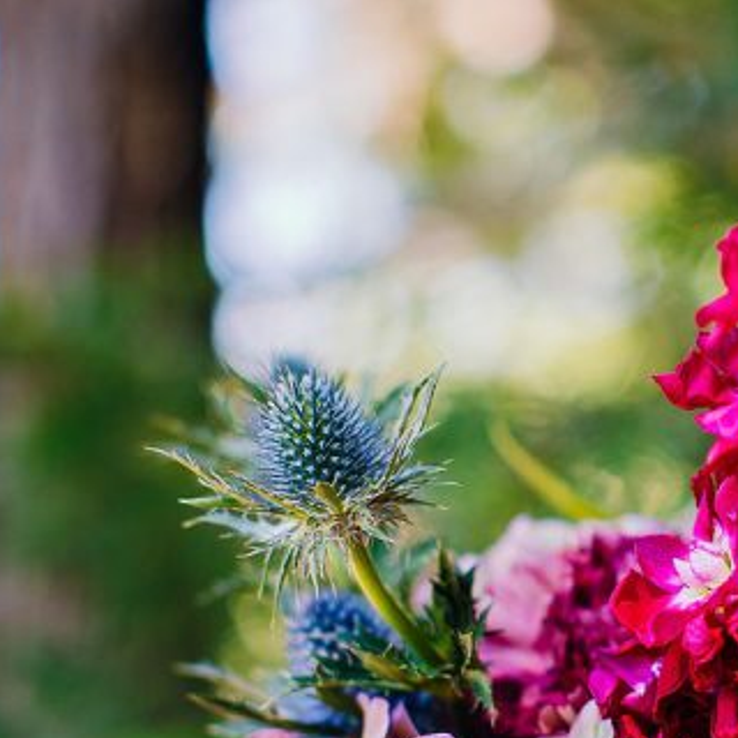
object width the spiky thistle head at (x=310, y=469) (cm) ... 5.3
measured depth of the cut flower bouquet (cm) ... 58.6
